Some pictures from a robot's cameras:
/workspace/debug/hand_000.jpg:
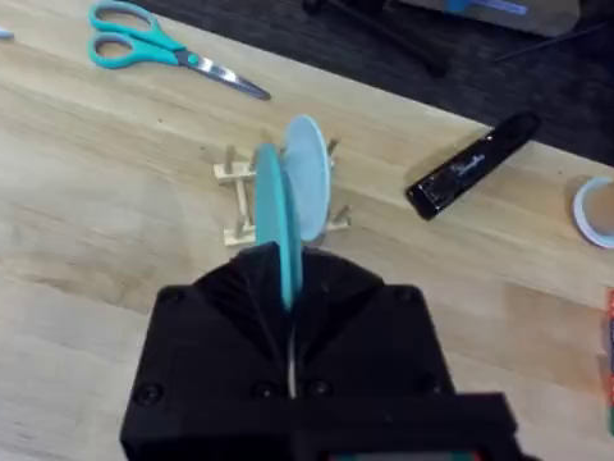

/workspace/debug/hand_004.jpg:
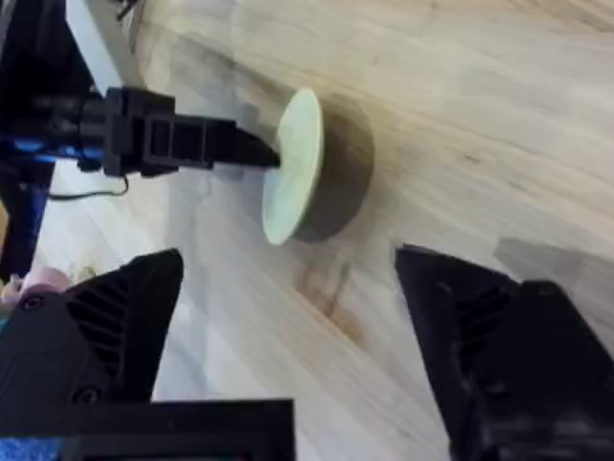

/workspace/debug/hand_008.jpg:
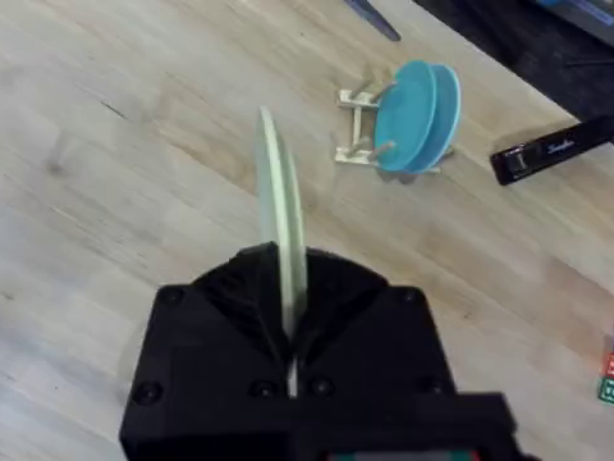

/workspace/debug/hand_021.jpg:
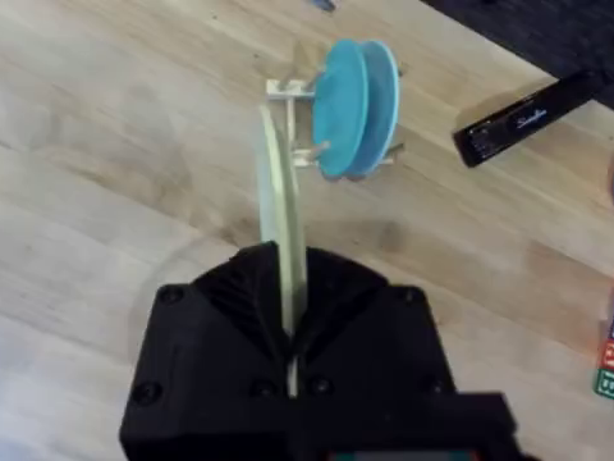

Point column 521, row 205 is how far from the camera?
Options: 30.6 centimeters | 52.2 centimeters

52.2 centimeters

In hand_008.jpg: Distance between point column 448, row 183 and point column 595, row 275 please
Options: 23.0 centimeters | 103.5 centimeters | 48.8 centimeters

23.0 centimeters

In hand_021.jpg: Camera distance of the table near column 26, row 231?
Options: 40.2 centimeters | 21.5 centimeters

40.2 centimeters

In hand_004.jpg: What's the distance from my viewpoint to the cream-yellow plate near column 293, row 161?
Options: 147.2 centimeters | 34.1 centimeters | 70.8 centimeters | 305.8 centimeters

34.1 centimeters

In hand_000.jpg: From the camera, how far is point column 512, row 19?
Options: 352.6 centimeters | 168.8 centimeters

168.8 centimeters

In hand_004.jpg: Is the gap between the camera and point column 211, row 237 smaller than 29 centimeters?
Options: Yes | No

No

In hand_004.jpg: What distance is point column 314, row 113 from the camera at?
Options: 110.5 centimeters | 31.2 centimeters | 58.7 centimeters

31.2 centimeters

